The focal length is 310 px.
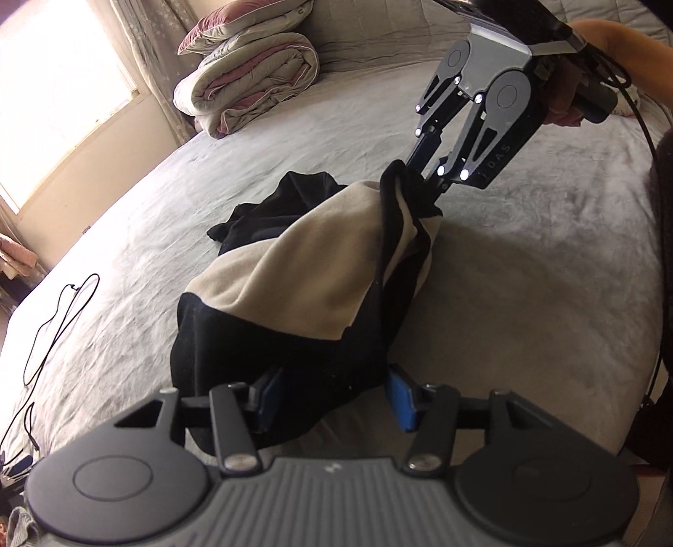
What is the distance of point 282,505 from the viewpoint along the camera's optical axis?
0.160 ft

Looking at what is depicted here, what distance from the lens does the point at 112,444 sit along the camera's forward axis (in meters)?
0.057

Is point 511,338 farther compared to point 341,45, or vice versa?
point 341,45

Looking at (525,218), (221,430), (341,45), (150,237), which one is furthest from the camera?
(341,45)

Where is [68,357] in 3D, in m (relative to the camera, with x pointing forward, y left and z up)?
(0.400, 0.464, -0.108)

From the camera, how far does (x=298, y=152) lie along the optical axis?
1.564 feet

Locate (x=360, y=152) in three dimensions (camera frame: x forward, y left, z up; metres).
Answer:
(0.390, -0.038, 0.193)

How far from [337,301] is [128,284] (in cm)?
44.4

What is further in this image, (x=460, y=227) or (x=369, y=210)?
(x=460, y=227)

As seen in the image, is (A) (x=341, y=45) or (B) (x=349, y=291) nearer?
(B) (x=349, y=291)

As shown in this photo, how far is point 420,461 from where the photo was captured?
61mm

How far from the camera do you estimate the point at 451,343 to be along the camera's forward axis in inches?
6.94

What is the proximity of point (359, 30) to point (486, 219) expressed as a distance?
880mm

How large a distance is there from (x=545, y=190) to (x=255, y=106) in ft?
3.262

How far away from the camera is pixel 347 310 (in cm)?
15.6

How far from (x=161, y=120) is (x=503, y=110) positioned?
8.308ft

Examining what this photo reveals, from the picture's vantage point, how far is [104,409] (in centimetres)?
27.2

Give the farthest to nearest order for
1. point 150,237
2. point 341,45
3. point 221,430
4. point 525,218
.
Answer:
1. point 341,45
2. point 150,237
3. point 525,218
4. point 221,430

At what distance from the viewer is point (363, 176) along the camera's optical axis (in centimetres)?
34.3

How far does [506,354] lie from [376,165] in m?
0.273

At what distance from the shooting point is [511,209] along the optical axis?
22.0cm

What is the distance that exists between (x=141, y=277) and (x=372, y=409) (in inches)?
16.77

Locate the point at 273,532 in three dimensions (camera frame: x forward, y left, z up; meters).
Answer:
(0.042, 0.010, -0.040)
